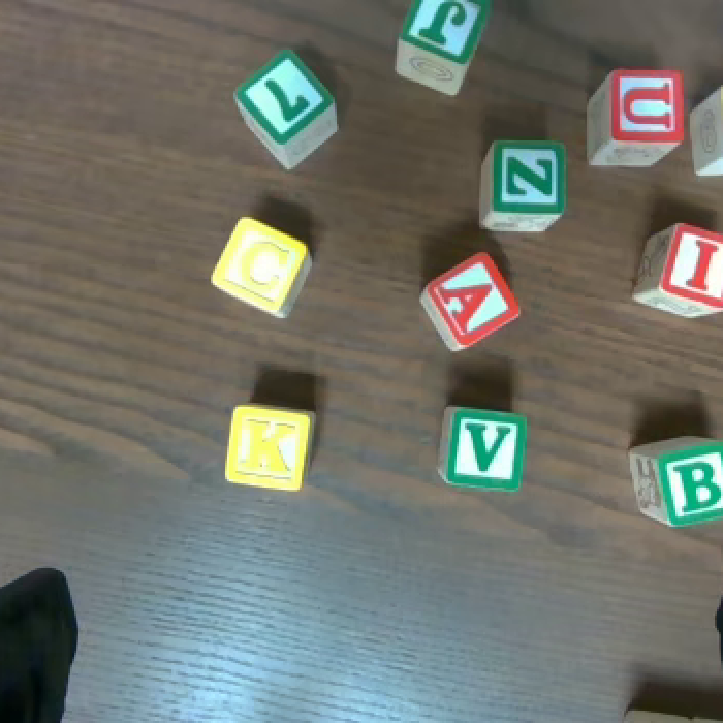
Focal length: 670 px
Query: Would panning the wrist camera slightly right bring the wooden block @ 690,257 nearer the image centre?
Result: yes
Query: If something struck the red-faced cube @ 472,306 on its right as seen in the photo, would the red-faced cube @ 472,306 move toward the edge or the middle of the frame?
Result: the middle
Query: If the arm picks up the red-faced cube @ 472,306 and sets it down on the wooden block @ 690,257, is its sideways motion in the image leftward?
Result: no
